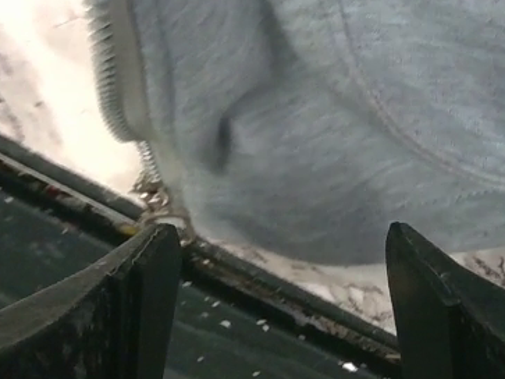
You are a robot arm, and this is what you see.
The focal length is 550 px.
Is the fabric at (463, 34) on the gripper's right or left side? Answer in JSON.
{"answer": "right"}
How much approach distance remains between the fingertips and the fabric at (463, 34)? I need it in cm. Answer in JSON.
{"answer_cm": 1.6}
